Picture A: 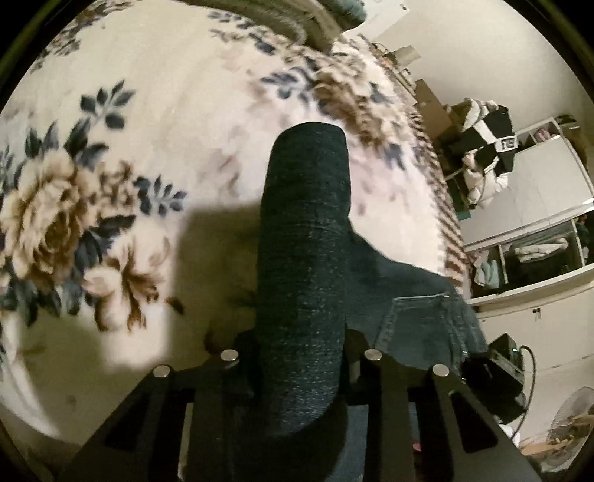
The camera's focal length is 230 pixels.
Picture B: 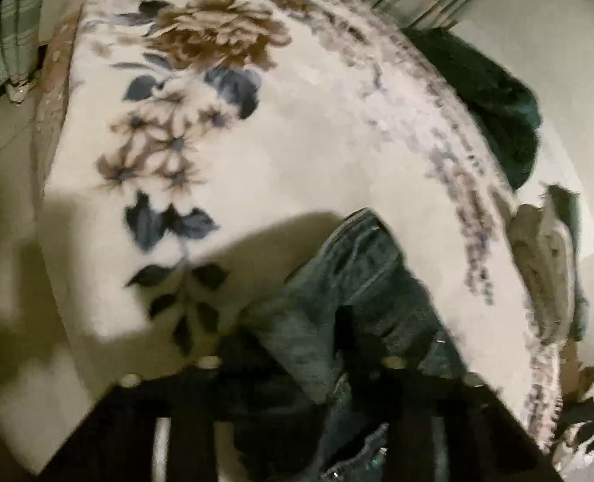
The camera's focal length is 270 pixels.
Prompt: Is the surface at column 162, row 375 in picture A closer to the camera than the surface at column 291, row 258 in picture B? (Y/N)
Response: Y

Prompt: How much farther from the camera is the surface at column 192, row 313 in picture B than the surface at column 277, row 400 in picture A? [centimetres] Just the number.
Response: 6.4

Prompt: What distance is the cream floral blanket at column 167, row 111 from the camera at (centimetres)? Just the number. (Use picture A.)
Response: 12.9

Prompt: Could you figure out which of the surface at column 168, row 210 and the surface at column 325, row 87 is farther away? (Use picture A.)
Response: surface at column 325, row 87

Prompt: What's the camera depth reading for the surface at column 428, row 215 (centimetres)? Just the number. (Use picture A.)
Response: 34.3

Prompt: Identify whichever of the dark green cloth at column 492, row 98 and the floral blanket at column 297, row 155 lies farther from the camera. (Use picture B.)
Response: dark green cloth

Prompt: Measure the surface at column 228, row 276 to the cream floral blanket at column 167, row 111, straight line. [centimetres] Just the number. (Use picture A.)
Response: 13.9

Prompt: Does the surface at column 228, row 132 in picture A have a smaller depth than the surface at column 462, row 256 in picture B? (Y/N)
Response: Y

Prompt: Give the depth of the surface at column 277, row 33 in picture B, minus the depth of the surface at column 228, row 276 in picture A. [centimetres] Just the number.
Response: 7.8

